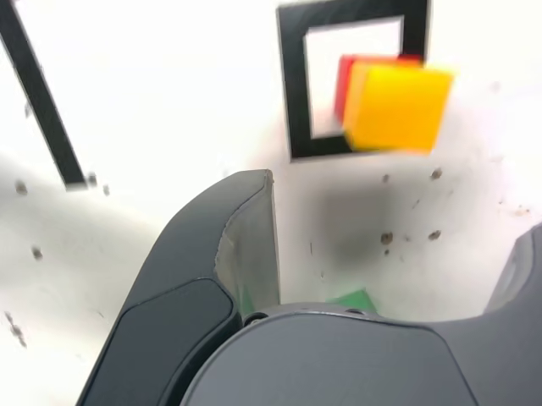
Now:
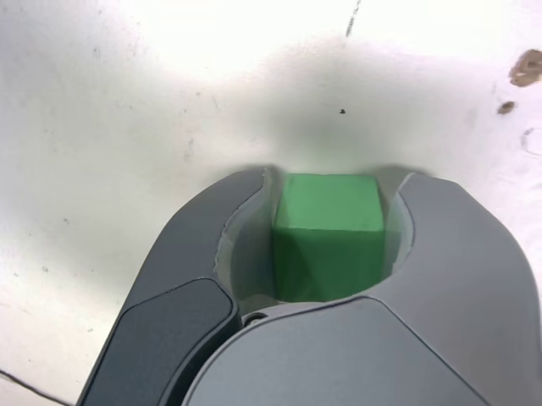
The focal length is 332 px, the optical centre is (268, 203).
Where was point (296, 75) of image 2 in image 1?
[296, 267]
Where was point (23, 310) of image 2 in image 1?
out of view
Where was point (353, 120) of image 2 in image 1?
[327, 275]
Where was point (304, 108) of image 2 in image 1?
[304, 277]
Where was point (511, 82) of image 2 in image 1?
[383, 244]
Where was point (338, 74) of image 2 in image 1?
[313, 262]
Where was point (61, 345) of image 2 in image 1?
out of view
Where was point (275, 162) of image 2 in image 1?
[300, 300]
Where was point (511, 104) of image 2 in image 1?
[388, 250]
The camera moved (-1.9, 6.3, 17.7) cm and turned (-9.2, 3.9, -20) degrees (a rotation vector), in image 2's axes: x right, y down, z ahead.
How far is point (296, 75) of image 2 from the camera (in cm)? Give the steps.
In image 1: (296, 267)
Lens distortion: small
With the camera's turn undone = (296, 267) rotated by (9.2, -3.9, 20) degrees = (259, 216)
Disparity in y = 216 - 75 = 141 px
Pixels from centre = 216 - 203 = 13 px
Depth = (focal length * move down - pixels from centre * move ahead) / disparity = (332 * 6.3 - 13 * 17.7) / 141 = (2091.6 - 230.1) / 141 = 1861.5 / 141 = 13.2 cm
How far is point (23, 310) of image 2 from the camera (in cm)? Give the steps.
In image 1: out of view, so can't triangulate
Depth ≈ 25.7 cm
